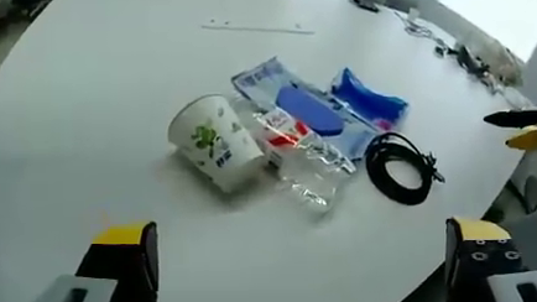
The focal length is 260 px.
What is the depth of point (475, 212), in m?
0.323
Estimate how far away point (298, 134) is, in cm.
26.5
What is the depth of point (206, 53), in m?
0.440
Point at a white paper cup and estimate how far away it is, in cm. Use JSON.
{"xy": [207, 130], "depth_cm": 22.9}
